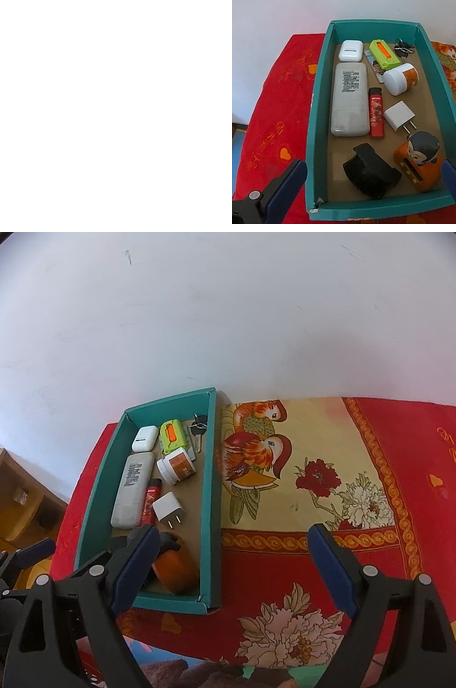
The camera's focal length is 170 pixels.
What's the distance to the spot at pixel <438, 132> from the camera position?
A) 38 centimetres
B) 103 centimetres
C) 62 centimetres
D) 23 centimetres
D
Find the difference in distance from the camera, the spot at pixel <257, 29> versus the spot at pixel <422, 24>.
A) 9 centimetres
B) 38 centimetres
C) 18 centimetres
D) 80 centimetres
A
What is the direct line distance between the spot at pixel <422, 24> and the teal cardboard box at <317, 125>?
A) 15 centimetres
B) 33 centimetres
B
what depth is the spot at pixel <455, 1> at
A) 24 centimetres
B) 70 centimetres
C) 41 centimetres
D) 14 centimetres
A
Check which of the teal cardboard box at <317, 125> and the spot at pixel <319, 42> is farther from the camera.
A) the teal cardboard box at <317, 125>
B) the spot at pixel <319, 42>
B
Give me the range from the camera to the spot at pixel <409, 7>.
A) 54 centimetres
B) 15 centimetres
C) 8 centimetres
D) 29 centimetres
D
